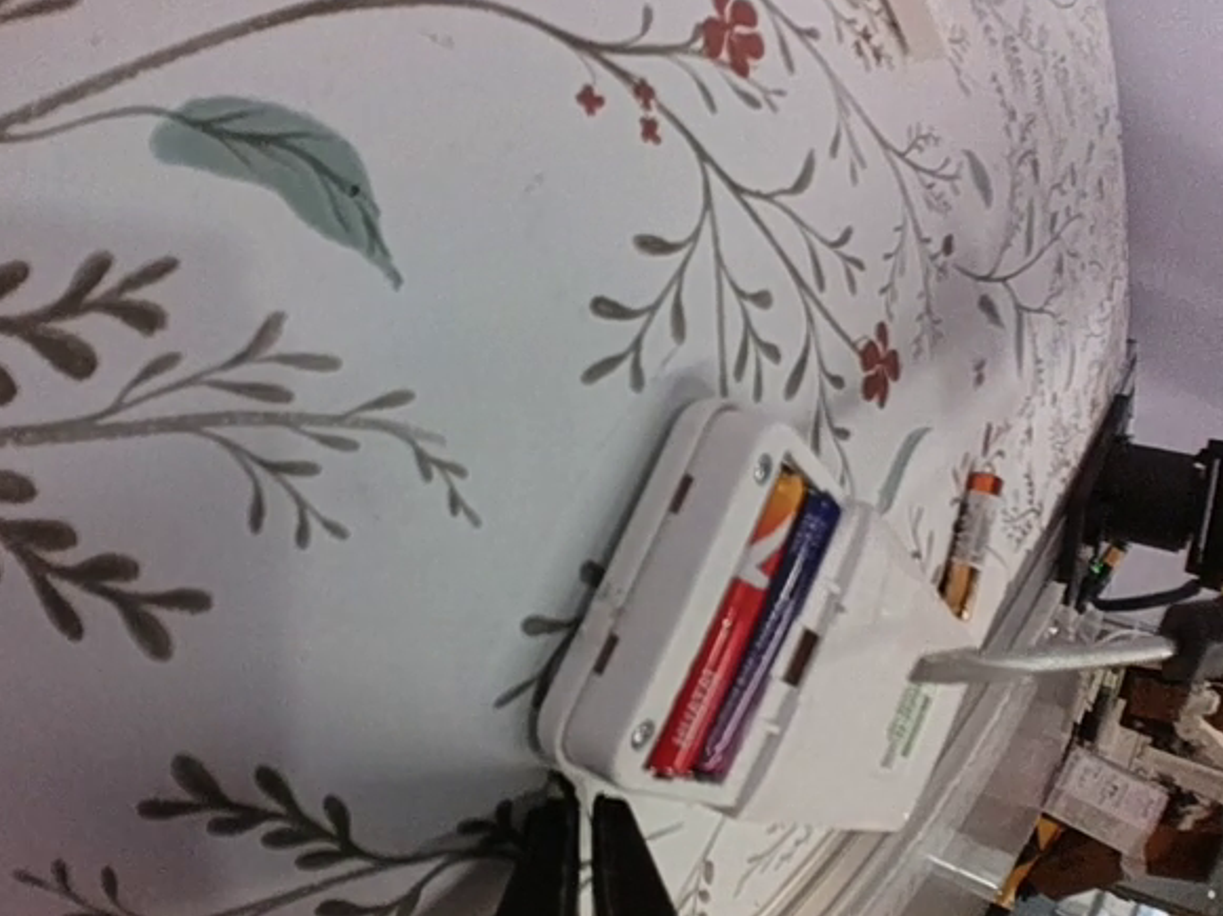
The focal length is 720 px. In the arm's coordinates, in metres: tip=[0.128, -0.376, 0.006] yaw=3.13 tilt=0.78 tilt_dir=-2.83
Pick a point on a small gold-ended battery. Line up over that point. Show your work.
Small gold-ended battery: at (979, 510)
Where the gripper would land: (571, 813)
Error right in the picture ≈ 0.146 m
Error up in the picture ≈ 0.017 m
Picture right, in the arm's axes = (cos(yaw), sin(yaw)) = (cos(3.13), sin(3.13)) = (-1.000, 0.012)
Picture up, in the arm's axes = (-sin(yaw), cos(yaw)) = (-0.012, -1.000)
Move = error right * picture right + error up * picture up = 0.146 * (-1.000, 0.012) + 0.017 * (-0.012, -1.000) = (-0.146, -0.015) m
New position = tip + move = (0.128, -0.376) + (-0.146, -0.015) = (-0.018, -0.391) m
Length of the move = sqrt((-0.146)^2 + (-0.015)^2) = 0.147 m
Already lined up (within 0.02 m)? 0.147 >= 0.02, so no
